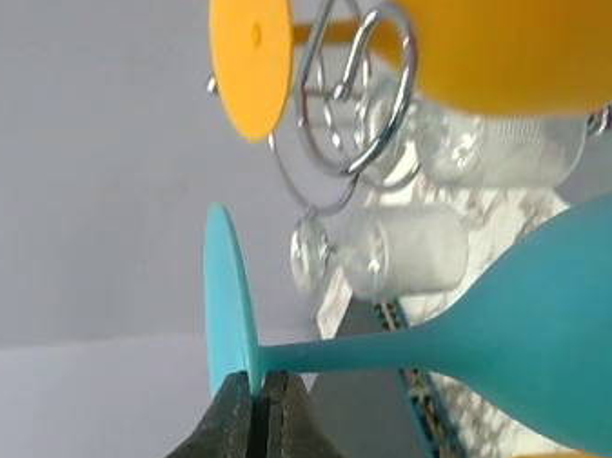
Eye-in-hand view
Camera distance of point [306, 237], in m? 0.503
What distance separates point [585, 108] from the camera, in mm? 324
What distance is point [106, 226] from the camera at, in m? 0.901
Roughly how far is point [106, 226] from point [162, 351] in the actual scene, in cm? 28.3
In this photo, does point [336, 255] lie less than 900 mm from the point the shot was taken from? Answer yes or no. yes
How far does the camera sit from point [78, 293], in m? 0.988
